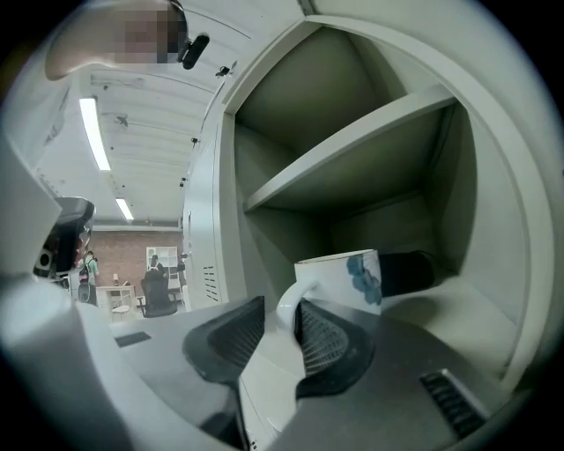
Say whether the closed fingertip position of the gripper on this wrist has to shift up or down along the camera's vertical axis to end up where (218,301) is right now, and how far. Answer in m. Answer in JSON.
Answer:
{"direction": "down", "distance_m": 0.062}

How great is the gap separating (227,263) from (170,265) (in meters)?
4.978

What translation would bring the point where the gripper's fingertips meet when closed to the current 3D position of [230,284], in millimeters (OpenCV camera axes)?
(-63, 21, 59)

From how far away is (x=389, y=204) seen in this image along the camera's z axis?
0.316 m

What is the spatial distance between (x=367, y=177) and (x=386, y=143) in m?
0.078

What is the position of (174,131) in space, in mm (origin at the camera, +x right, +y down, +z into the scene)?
(-1514, -1365, 1307)

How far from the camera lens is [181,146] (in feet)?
5.252

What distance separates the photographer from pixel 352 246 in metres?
0.392

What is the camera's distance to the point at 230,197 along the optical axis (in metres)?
0.194

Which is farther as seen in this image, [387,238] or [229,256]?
[387,238]

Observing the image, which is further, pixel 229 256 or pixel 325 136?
pixel 325 136

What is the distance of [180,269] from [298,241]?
34.1cm

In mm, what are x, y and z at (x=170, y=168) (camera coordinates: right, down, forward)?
(-2076, -1124, 1926)

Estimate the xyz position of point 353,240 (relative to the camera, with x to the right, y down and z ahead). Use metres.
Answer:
(0.226, 0.038, 0.391)

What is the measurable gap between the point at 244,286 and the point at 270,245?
0.097 m

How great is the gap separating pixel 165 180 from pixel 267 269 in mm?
3241

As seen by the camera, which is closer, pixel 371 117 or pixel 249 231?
pixel 371 117

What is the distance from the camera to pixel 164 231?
11.741 ft

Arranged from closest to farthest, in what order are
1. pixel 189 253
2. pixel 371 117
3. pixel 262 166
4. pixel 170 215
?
pixel 371 117 → pixel 262 166 → pixel 189 253 → pixel 170 215

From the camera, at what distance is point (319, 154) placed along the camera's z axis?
12.8 cm

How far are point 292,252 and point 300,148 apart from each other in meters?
0.349

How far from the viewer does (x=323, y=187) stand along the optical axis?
0.195 metres

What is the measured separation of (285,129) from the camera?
324 millimetres

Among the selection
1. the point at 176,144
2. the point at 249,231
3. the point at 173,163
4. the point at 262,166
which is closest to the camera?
the point at 249,231

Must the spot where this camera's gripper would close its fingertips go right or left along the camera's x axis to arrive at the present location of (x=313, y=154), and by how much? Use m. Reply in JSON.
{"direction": "right", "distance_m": 0.041}

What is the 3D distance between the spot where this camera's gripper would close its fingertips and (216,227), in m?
0.133

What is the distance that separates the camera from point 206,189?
238 millimetres
